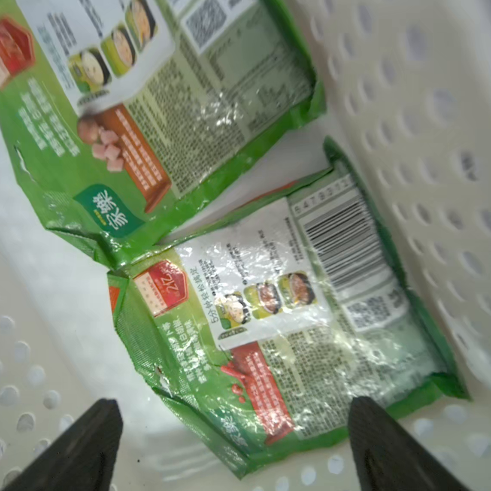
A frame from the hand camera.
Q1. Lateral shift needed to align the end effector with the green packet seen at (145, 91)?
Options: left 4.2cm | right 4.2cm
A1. left 4.2cm

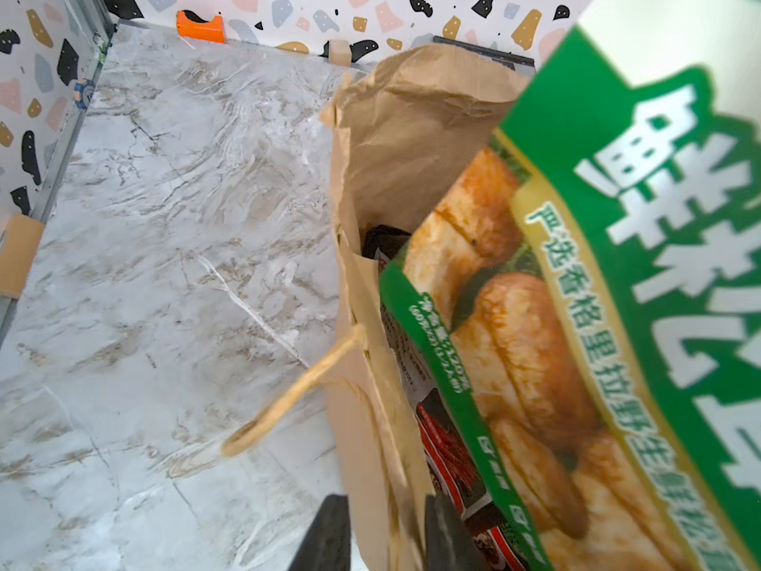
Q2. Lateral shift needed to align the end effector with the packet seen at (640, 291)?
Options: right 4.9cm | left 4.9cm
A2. right 4.9cm

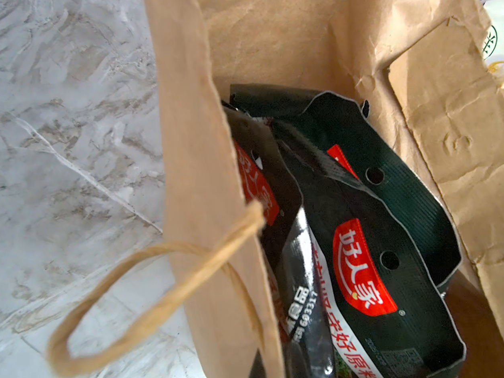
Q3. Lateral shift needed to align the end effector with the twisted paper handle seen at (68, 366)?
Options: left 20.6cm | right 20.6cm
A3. left 20.6cm

